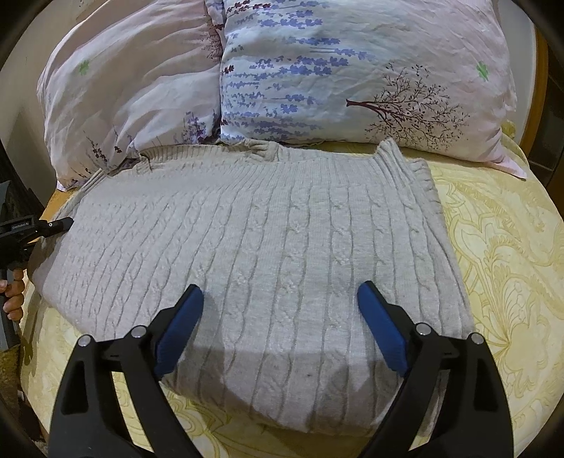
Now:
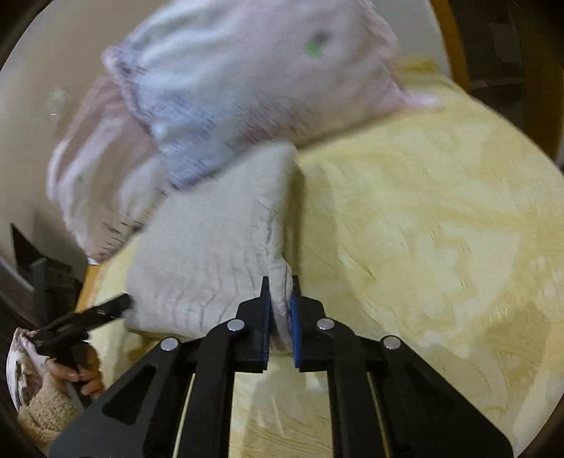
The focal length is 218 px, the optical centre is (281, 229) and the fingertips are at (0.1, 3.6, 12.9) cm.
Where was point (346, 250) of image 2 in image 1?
[491, 307]
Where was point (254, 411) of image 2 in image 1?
out of view
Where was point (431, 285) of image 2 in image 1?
[533, 354]
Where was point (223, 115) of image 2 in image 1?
[363, 58]
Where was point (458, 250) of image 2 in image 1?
[545, 327]
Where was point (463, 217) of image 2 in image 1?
[547, 297]
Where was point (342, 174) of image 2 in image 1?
[474, 210]
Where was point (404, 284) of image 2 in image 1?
[522, 350]
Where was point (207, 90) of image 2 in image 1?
[355, 21]
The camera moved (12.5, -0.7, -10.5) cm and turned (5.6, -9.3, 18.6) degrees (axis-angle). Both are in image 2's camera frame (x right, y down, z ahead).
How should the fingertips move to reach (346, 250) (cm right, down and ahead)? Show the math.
Match in image 1: (491, 307)
Lens distortion: too large to triangulate
Depth: about 16.7 cm
Right of the camera: about 5.2 cm
Down from the camera: about 1.7 cm
Offset = (right, down, depth) - fingertips = (5.2, 1.7, 16.7) - (0.1, 3.6, 12.9) = (5.1, -1.9, 3.8) cm
Would closing now pinch that exact spot? no
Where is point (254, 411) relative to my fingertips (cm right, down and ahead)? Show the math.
Match in image 1: out of view, so can't triangulate
Depth: about 11.6 cm
Right of the camera: about -2.0 cm
Down from the camera: about 13.3 cm
Offset = (right, down, depth) - fingertips = (-2.0, 13.3, 11.6) - (0.1, 3.6, 12.9) = (-2.1, 9.7, -1.3) cm
Would closing now pinch that exact spot? no
